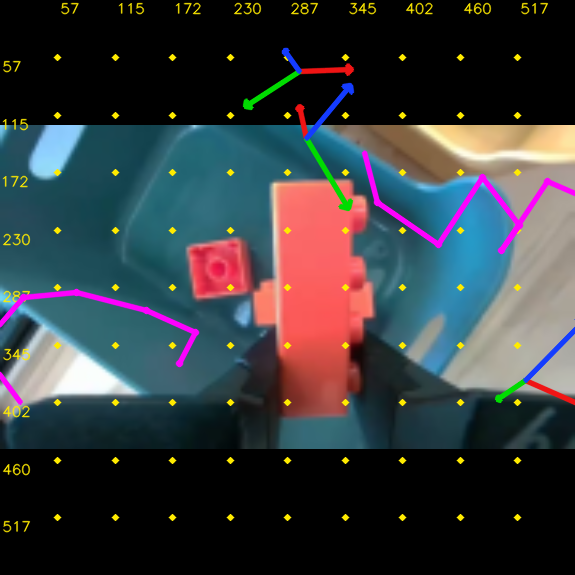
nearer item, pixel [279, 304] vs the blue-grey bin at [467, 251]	pixel [279, 304]
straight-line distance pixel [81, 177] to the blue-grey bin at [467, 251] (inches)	8
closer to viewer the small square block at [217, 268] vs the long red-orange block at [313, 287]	long red-orange block
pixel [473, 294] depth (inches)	4
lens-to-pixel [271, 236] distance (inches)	7
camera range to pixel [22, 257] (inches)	6
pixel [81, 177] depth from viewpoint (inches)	6
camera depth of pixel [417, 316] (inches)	6
